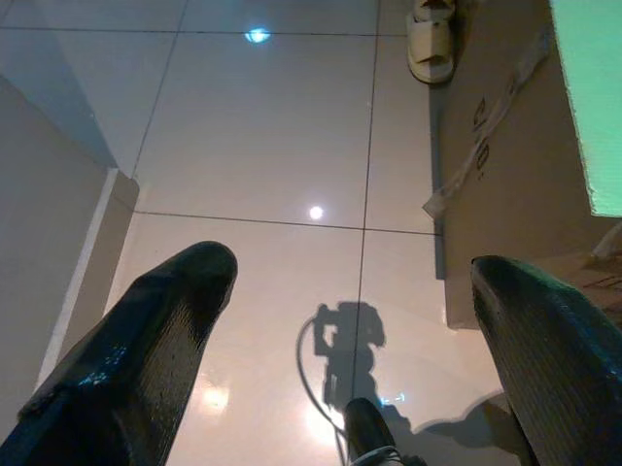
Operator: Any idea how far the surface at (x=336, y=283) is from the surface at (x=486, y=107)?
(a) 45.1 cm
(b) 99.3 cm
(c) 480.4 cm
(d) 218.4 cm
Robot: a
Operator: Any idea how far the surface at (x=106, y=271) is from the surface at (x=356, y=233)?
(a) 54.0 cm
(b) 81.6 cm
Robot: a
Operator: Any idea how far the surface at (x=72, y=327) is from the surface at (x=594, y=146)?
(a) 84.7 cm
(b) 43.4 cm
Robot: a
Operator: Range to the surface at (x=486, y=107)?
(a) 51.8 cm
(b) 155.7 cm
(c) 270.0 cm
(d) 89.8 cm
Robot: a
